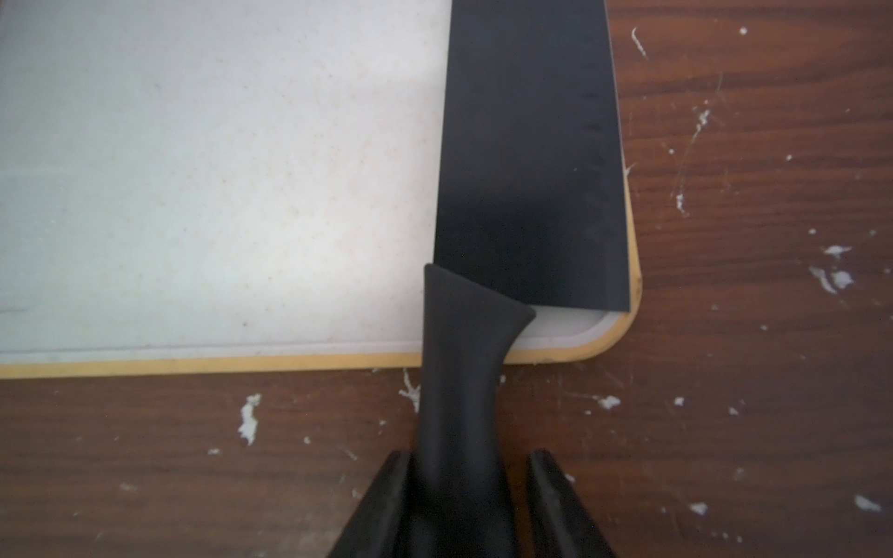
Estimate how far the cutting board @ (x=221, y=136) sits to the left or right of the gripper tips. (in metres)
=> left: 0.097 m
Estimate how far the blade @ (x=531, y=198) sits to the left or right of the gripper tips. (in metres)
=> right: 0.026 m
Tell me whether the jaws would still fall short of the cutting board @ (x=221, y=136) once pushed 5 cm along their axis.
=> yes
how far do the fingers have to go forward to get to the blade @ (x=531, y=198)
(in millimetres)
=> ~51 mm
